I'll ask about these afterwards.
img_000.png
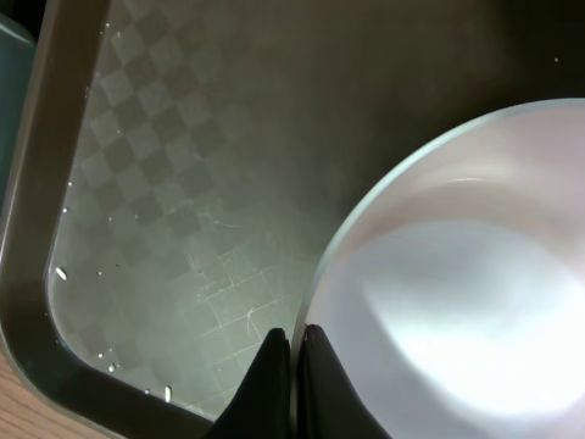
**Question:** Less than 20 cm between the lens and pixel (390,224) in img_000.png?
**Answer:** Yes.

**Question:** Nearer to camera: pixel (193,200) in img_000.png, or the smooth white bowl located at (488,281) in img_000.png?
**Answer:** smooth white bowl located at (488,281) in img_000.png

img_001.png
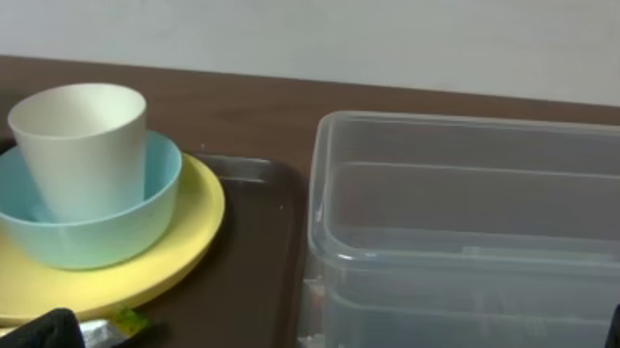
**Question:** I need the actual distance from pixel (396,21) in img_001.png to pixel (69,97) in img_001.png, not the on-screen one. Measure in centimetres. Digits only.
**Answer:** 34.3

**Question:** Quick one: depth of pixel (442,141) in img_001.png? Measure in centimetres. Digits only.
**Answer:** 32.0

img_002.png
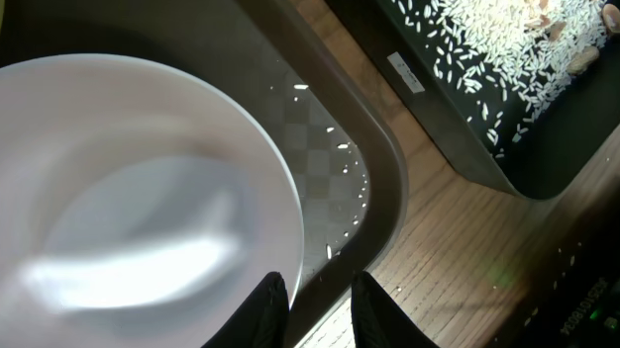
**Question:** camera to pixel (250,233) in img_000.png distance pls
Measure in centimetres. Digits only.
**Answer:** 15.2

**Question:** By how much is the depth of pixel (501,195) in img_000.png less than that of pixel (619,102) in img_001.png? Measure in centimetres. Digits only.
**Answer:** 45.3

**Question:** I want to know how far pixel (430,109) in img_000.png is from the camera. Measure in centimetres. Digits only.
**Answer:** 13.8

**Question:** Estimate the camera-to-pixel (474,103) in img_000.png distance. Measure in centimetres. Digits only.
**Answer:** 13.5

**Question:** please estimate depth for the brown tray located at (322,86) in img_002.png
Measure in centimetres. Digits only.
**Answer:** 15.9

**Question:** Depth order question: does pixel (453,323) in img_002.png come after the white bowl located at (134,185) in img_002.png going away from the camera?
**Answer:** Yes.

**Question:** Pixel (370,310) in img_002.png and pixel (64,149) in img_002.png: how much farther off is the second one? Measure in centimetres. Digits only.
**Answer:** 5.5

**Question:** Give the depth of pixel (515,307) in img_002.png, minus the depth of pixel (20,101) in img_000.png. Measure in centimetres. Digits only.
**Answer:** 4.7

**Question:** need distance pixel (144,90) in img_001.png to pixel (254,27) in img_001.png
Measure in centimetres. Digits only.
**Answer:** 13.5

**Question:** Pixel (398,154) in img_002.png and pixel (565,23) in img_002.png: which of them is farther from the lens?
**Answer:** pixel (565,23) in img_002.png

